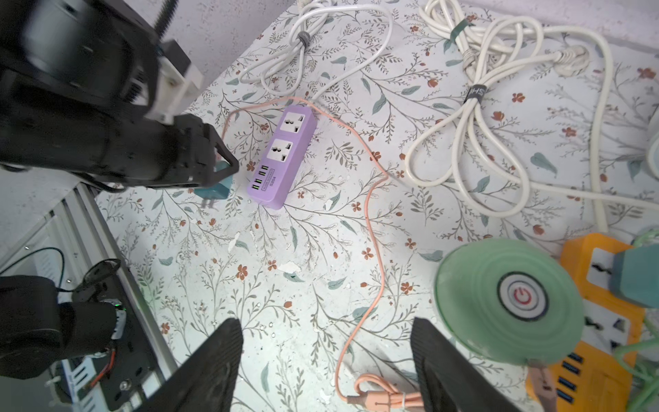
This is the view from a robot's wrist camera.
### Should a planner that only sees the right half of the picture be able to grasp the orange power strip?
Yes

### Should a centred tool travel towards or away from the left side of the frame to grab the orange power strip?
Away from

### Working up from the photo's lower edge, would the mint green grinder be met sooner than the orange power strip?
No

